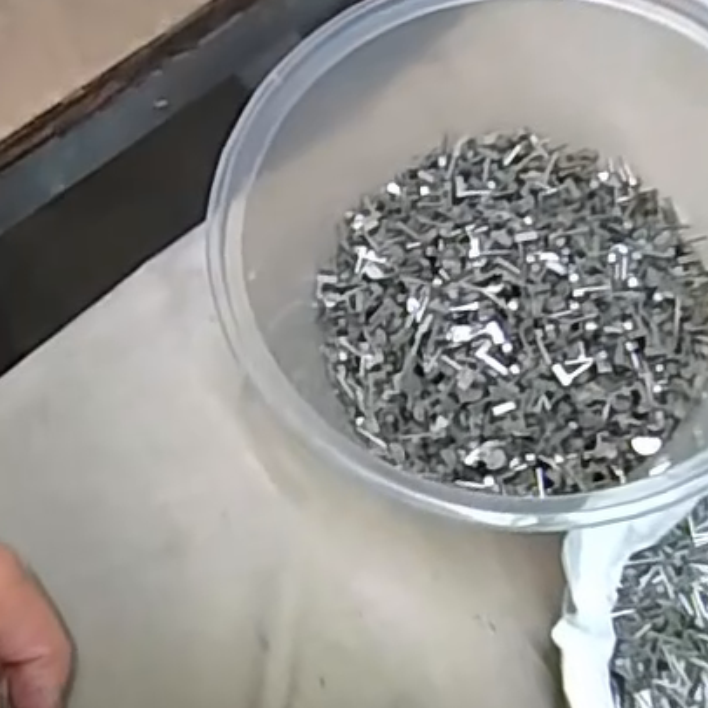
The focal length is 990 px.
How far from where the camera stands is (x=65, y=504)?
278mm

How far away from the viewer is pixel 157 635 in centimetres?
26.3

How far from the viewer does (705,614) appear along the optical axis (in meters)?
0.253

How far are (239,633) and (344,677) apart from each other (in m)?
0.030

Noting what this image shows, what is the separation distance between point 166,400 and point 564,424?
11.5 cm

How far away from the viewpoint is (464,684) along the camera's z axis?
253 mm

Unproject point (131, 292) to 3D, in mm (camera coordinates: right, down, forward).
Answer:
(-70, -19, 316)

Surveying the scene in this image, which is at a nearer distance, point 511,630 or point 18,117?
point 511,630

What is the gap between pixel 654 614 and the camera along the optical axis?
0.831ft

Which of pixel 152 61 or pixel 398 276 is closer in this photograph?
pixel 398 276

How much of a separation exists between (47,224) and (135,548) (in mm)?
242

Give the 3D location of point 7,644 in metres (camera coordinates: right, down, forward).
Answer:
(-0.084, 0.071, 0.239)

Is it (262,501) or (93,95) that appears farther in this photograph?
(93,95)

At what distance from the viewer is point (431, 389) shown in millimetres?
264

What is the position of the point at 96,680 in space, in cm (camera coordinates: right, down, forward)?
(-6.8, 8.7, 25.9)

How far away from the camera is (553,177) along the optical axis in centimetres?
28.0

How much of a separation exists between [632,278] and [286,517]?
0.113m

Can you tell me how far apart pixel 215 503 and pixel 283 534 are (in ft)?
0.070

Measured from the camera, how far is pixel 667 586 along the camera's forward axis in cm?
25.5

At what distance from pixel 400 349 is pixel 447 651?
8.1 cm

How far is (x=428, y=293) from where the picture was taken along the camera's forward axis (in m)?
0.265
